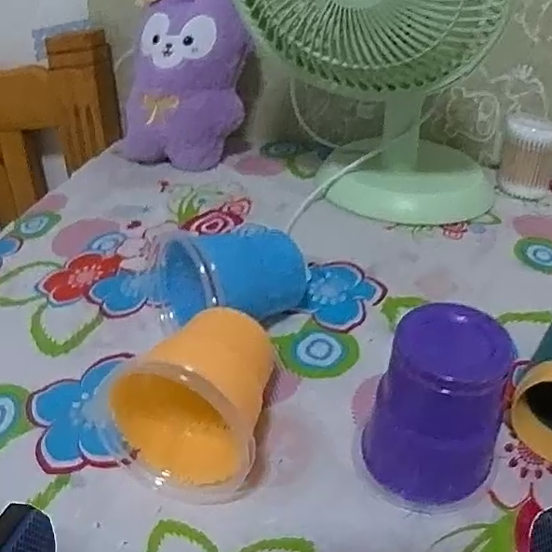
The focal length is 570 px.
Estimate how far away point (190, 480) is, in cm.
27.6
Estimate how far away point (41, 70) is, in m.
0.607
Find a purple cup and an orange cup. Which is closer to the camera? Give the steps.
Purple cup: at (437, 409), depth ~ 23.0 cm
Orange cup: at (225, 358), depth ~ 25.6 cm
Compare the depths: 23.0 < 25.6
Answer: purple cup
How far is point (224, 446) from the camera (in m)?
0.281
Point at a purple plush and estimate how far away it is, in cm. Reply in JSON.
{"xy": [183, 106], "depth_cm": 53.7}
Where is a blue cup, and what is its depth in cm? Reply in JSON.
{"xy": [250, 270], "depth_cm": 33.9}
